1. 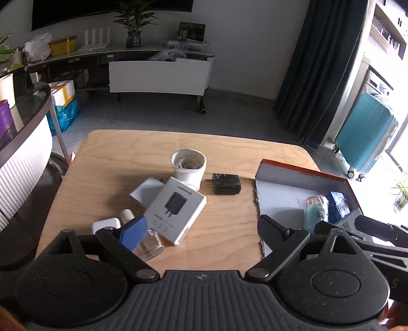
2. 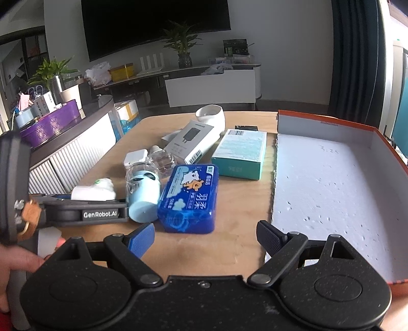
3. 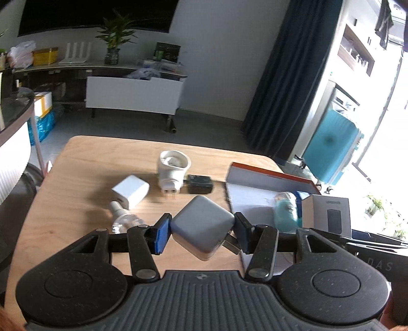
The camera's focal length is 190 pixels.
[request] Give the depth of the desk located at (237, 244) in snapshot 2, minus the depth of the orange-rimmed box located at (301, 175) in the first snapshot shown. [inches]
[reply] -6.8 inches.
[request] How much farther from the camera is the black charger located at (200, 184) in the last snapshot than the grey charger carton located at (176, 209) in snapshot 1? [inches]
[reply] 4.2 inches.
